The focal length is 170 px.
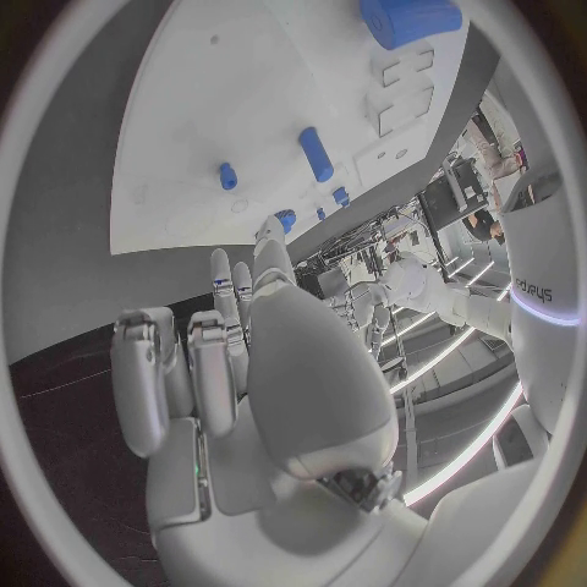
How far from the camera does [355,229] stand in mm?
693

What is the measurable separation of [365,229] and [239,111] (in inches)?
29.40

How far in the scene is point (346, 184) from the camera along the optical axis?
24.6 cm

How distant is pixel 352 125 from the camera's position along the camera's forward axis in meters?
0.13

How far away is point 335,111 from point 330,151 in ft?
0.16

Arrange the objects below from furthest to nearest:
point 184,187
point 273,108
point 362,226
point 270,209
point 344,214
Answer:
point 362,226 > point 344,214 > point 270,209 > point 184,187 > point 273,108

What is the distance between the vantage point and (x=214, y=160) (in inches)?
4.35

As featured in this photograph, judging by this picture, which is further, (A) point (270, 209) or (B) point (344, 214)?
(B) point (344, 214)

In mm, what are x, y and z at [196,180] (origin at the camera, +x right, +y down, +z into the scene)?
(-80, -79, 118)

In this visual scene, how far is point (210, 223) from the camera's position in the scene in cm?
19.3

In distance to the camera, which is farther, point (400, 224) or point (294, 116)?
point (400, 224)

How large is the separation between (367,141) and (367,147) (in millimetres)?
12

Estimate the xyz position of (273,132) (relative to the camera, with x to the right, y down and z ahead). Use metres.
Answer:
(-0.012, -0.106, 0.111)

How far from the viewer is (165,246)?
180 millimetres

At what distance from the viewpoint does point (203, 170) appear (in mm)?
114

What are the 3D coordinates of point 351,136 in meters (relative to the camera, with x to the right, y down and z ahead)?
(0.071, -0.140, 0.144)

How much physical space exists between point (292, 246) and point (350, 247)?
45.0 centimetres

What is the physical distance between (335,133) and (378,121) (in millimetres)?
45

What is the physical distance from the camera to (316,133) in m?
0.12

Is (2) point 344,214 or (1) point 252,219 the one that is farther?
(2) point 344,214

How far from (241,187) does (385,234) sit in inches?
40.50

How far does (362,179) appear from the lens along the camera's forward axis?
0.25 metres

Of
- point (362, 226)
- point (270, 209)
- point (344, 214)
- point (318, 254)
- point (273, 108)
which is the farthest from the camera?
point (318, 254)
